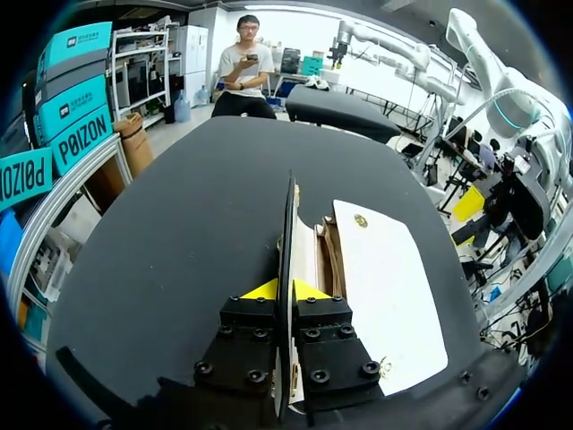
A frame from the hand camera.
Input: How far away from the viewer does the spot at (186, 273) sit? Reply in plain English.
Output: 20 centimeters, roughly.
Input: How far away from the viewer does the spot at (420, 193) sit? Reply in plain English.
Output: 40 centimeters, roughly.
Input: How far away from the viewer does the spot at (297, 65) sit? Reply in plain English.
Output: 350 centimeters, roughly.
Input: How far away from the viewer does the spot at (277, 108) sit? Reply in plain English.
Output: 345 centimeters, roughly.
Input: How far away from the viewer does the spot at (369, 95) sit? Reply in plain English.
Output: 380 centimeters, roughly.
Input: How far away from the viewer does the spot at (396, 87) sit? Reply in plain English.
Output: 327 centimeters, roughly.
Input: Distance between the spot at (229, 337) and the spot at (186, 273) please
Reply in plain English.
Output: Somewhere around 16 centimeters.
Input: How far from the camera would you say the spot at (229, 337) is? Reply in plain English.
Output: The spot at (229, 337) sits about 6 centimeters away.
